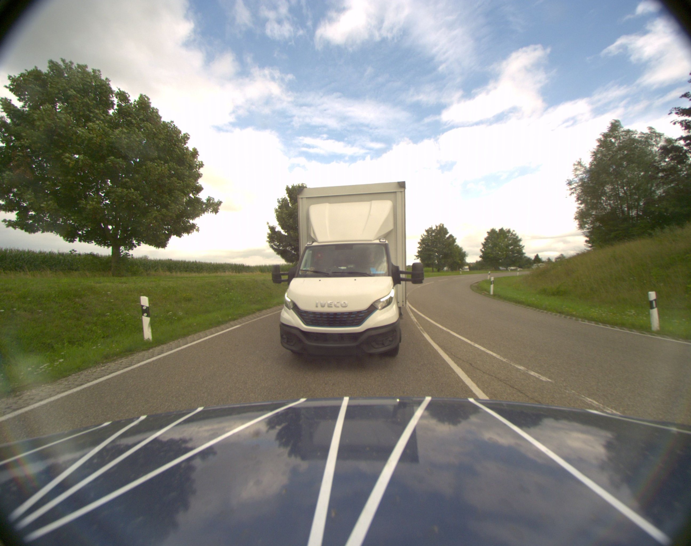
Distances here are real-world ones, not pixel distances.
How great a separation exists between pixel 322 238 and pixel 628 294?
1401 cm

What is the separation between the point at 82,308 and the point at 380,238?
26.7 ft

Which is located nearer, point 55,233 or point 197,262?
point 55,233

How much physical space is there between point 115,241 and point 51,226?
7.76 feet

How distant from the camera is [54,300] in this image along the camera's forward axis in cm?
623

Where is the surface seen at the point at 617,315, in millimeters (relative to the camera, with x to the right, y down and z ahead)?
(10708, 1564, 9585)

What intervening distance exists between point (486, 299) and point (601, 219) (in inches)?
596

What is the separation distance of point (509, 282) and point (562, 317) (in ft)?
64.7

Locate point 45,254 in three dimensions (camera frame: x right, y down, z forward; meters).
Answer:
(-22.78, -1.60, 18.33)

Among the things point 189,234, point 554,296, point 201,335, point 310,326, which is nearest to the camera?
point 310,326

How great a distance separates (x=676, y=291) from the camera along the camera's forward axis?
9.41 m

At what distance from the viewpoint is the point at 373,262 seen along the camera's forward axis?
5.47 metres

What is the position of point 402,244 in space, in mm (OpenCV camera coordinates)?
(1301, -720, 5689)

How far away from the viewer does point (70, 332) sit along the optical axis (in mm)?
5751

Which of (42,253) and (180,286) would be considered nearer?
(180,286)

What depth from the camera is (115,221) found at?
1266 cm

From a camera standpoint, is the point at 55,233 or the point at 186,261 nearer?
the point at 55,233

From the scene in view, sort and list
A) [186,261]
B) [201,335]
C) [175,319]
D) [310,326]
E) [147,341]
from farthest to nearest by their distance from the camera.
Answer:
[186,261], [175,319], [201,335], [147,341], [310,326]

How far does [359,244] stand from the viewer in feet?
16.6

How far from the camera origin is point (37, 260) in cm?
1757

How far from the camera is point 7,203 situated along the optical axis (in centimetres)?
1102

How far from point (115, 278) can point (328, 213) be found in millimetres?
14443

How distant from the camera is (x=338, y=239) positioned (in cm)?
529
